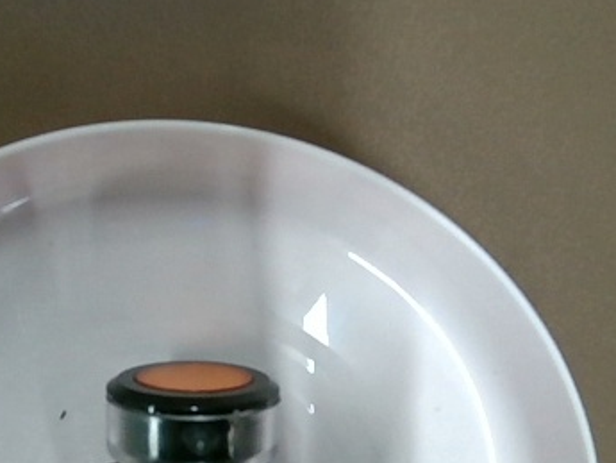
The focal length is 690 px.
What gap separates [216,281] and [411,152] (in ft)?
0.17

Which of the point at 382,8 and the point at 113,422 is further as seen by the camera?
the point at 382,8

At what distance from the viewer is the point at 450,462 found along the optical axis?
0.16 m

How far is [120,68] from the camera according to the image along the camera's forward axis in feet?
0.48

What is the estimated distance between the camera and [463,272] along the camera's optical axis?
145mm

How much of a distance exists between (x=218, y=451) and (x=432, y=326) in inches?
2.23

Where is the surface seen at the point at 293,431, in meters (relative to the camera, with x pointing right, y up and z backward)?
(-0.003, -0.045, -0.154)

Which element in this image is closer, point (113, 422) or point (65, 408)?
point (113, 422)

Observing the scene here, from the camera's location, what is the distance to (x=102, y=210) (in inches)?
5.61

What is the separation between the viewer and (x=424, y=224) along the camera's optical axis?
141mm

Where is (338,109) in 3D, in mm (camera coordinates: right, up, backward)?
(6, 25, -152)

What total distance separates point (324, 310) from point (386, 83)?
0.164ft

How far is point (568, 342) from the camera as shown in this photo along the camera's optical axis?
0.532 feet

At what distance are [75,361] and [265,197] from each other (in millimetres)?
55

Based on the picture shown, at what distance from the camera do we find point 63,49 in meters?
0.14

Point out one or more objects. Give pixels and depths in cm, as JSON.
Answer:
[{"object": "pink plate", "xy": [411, 345], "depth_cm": 15.4}]

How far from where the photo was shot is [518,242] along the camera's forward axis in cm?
15.9
